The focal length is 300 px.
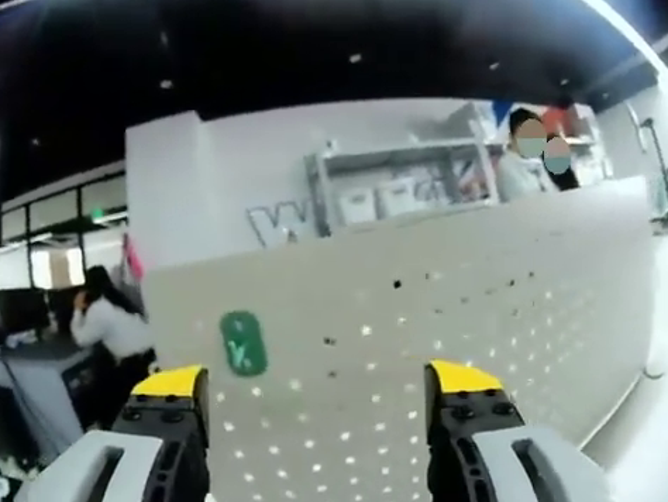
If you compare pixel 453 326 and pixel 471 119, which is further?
pixel 471 119

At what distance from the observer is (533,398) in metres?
0.22

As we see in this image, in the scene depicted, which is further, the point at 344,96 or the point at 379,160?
the point at 344,96

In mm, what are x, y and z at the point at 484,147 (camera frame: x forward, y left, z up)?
(2300, -1347, 884)

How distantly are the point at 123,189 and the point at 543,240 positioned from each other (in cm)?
363.2

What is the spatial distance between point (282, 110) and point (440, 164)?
1716mm

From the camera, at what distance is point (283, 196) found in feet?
8.61

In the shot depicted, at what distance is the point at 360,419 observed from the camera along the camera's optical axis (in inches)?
7.42

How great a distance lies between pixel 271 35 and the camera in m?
1.74

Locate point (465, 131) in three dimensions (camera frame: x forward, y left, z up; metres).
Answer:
(2.595, -1.328, 1.147)

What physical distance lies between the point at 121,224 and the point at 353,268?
136.55 inches

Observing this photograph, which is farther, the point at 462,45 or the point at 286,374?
the point at 462,45

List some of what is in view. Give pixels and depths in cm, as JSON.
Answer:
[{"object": "small green plastic hook", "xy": [241, 343], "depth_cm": 17.4}, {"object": "white perforated mounting plate", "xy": [477, 336], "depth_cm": 20.7}]

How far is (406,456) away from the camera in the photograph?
0.641ft

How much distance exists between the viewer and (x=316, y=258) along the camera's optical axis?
184 mm

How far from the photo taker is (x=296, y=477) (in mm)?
179

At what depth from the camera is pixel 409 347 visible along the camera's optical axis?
0.20 meters

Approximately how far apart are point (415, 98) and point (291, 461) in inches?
132.32
